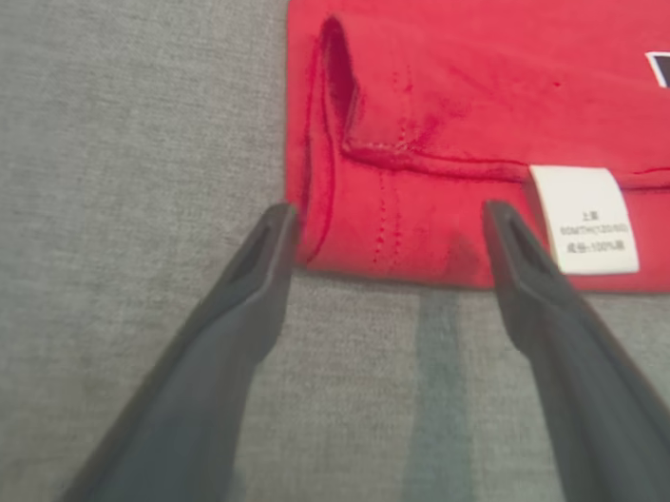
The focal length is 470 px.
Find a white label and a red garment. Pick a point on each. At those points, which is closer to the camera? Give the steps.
White label: pixel (583, 220), depth ~ 12.8 cm
Red garment: pixel (511, 8), depth ~ 17.8 cm
Comparison: 12.8 < 17.8
Closer to the camera: white label
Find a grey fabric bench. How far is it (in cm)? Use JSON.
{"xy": [28, 103], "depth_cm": 11.0}
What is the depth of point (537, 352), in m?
0.08
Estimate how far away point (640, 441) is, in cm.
5.6
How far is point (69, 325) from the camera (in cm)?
9.5
